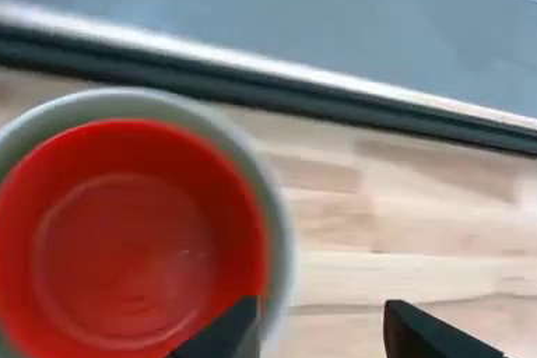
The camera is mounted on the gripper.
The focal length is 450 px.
Question: Quick one: depth of the red bowl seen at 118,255 (centimeters)? No need to be exact.
Answer: 25

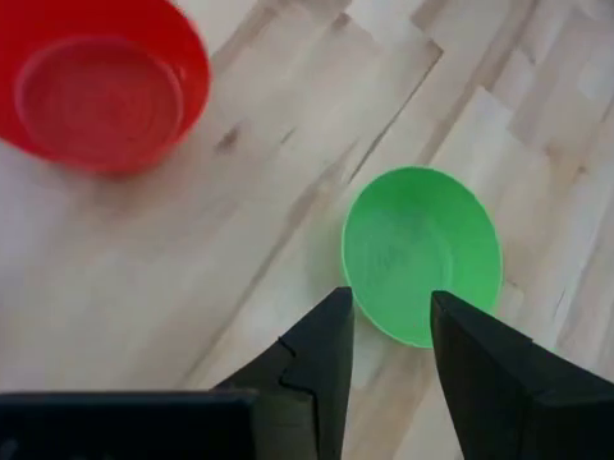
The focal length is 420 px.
Question: Quick one: depth of the red bowl seen at 77,83 (centimeters)? No need to be exact.
Answer: 25

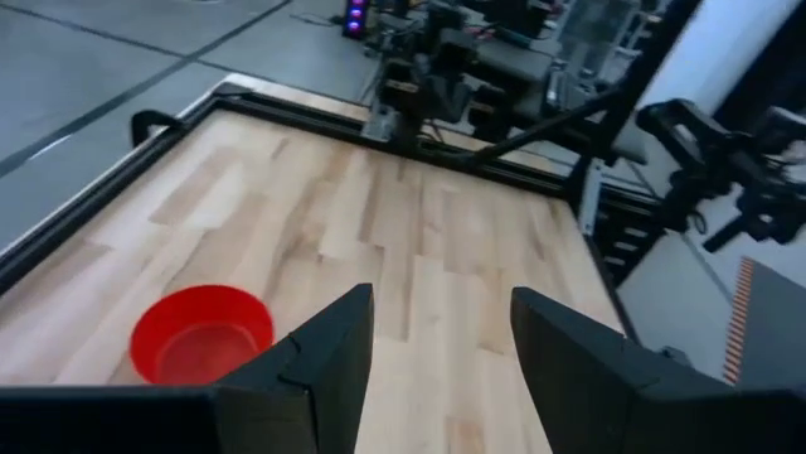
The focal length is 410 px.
Question: Quick one: depth of the red bowl seen at 202,334 (centimeters)? No need to be exact.
Answer: 39

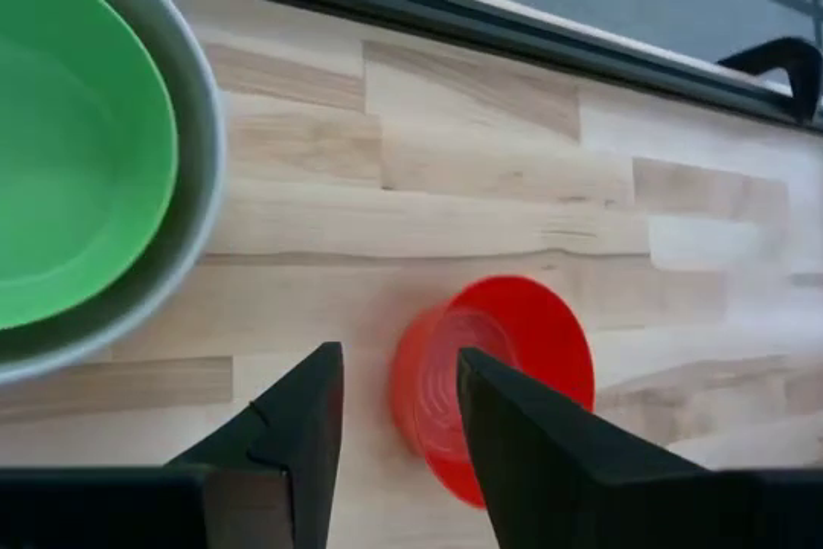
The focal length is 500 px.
Question: Quick one: depth of the bright green round plastic bowl seen at 9,153 (centimeters)? No need to be exact.
Answer: 20

